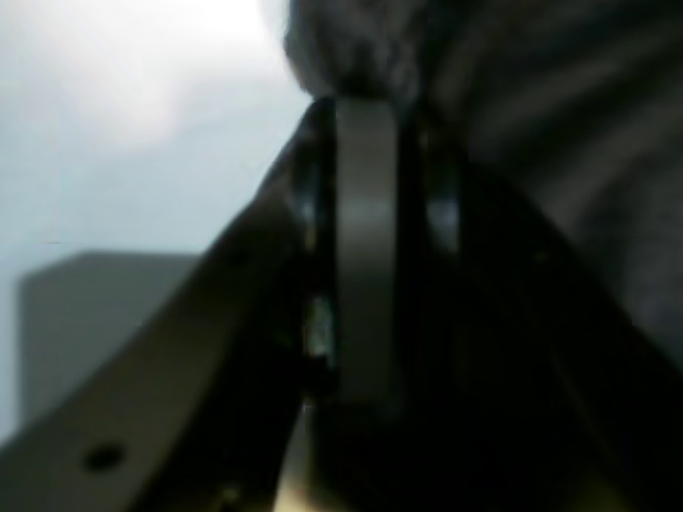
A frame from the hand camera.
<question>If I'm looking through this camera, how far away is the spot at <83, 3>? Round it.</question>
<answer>0.12 metres</answer>
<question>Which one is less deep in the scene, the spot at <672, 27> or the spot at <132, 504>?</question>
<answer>The spot at <132, 504></answer>
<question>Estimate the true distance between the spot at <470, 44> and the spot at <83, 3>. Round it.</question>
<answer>0.07 metres</answer>
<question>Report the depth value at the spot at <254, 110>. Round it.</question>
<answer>0.13 metres</answer>
